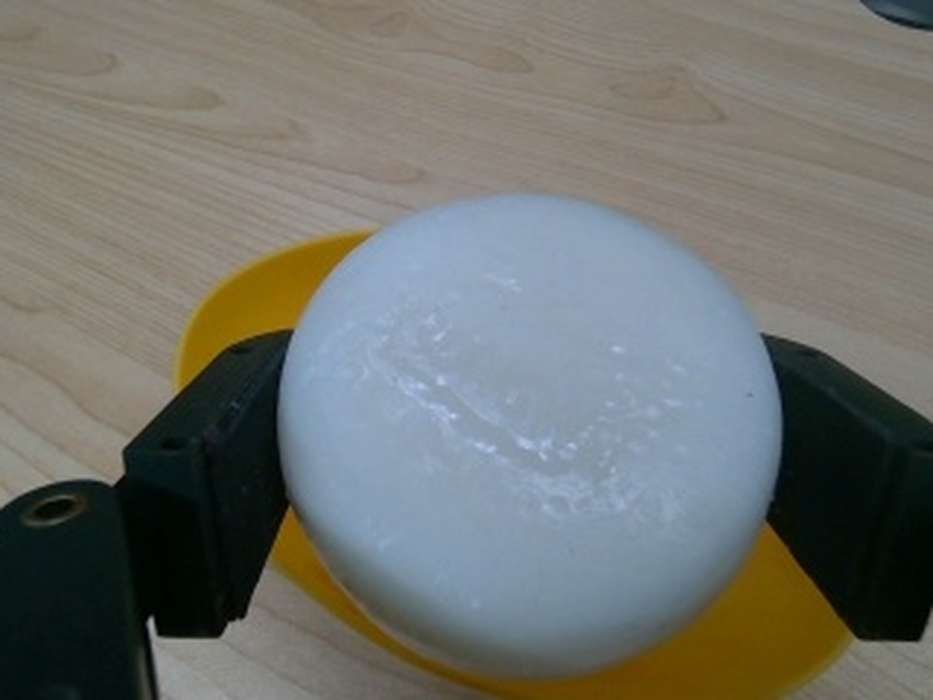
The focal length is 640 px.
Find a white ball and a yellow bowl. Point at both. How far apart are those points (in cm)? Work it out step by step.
White ball: pixel (529, 406), depth: about 7.3 cm
Yellow bowl: pixel (771, 634), depth: about 9.7 cm
Offset across the image: about 5.5 cm
Depth offset = 9.7 - 7.3 = 2.4 cm
Straight-line distance = sqrt(offset across the image^2 + depth offset^2) = sqrt(5.5^2 + 2.4^2) = 6.0 cm
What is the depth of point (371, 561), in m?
0.069
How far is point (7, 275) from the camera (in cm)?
20.2
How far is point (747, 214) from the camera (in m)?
0.193
